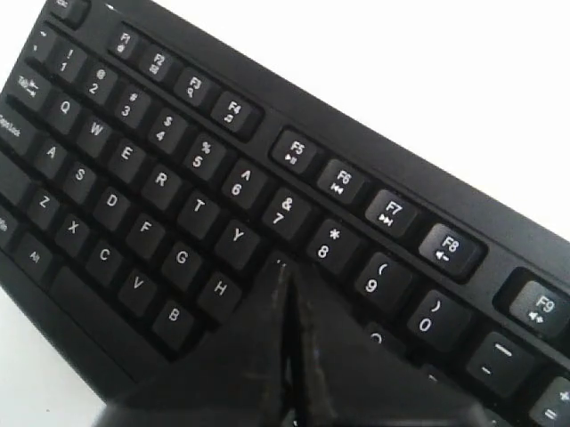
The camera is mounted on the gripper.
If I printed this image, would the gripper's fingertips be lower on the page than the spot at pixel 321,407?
No.
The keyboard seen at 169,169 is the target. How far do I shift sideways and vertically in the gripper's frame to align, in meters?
Left 0.045 metres; up 0.024 metres.
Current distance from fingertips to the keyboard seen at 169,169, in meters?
Around 0.079 metres.
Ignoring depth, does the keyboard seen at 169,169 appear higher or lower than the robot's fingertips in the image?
Higher.
